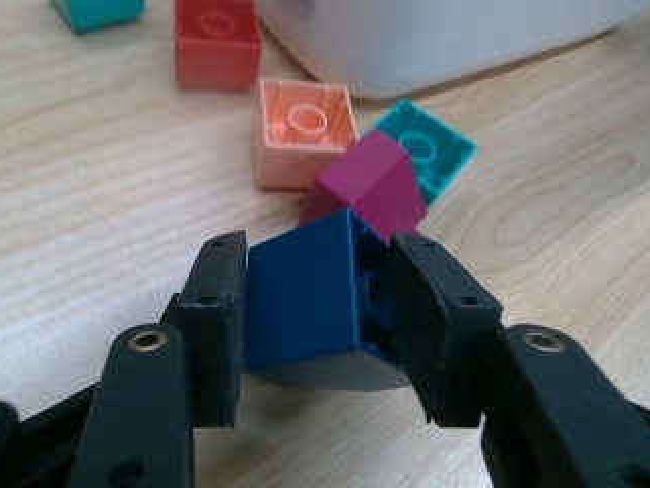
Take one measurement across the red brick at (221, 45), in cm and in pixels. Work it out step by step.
Real size ≈ 3.0 cm
Edge pixels: (175, 45), (261, 45)
Size in pixels = 261 - 175 = 86 px
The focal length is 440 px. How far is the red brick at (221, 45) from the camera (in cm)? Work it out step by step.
Distance from the camera = focal length × real size / size in pixels = 440 × 3.0 / 86 = 15.3 cm
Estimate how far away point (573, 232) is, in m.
0.173
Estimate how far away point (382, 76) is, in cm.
16.8
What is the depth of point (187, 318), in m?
0.072
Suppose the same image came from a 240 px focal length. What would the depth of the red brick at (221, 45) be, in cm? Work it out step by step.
Distance from the camera = focal length × real size / size in pixels = 240 × 3.0 / 86 = 8.4 cm
